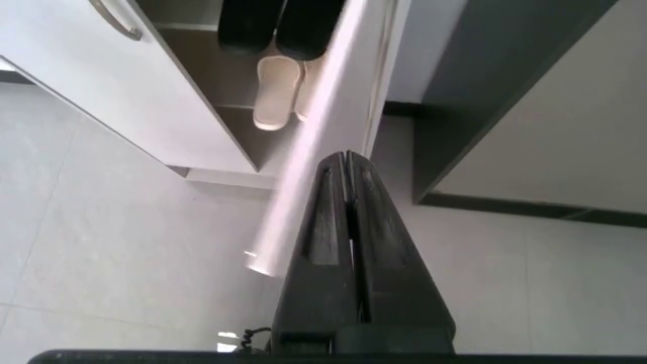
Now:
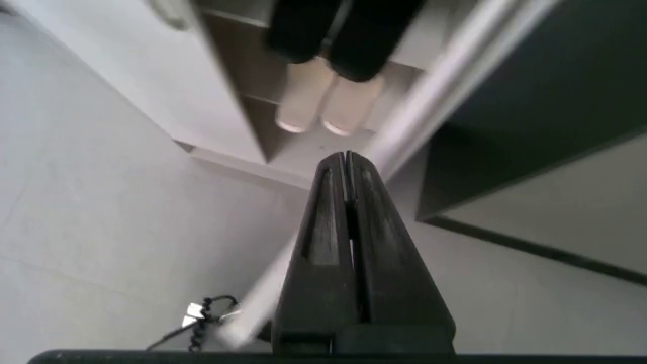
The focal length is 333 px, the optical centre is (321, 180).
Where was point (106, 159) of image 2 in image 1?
[109, 198]
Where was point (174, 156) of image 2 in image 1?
[172, 184]
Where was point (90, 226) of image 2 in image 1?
[102, 264]
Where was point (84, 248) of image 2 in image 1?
[98, 285]
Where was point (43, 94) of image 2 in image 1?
[44, 148]
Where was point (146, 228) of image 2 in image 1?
[154, 256]
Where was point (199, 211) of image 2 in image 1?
[203, 232]
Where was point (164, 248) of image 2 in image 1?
[174, 272]
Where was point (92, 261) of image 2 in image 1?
[108, 297]
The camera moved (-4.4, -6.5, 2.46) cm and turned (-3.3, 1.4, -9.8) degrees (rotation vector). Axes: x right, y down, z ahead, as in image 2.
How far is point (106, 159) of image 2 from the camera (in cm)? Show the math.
Same point in image 1: (109, 198)
Lens distortion: small
With the camera's turn undone = (109, 198) rotated by (3.3, -1.4, 9.8) degrees = (99, 141)
Disparity in y = 141 - 159 = -18 px
Pixels from centre = 141 - 180 = -39 px
Depth = (focal length * move down - pixels from centre * move ahead) / disparity = (333 * (-6.5) - (-39) * 2.46) / (-18) = (-2164.5 - (-95.94)) / (-18) = -2068.56 / (-18) = 114.9 cm
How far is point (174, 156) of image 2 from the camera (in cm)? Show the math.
Same point in image 1: (172, 184)
Lens distortion: small
With the camera's turn undone = (172, 184) rotated by (3.3, -1.4, 9.8) degrees = (165, 138)
Disparity in y = 138 - 156 = -18 px
Pixels from centre = 138 - 180 = -42 px
Depth = (focal length * move down - pixels from centre * move ahead) / disparity = (333 * (-6.5) - (-42) * 2.46) / (-18) = (-2164.5 - (-103.32)) / (-18) = -2061.18 / (-18) = 114.5 cm
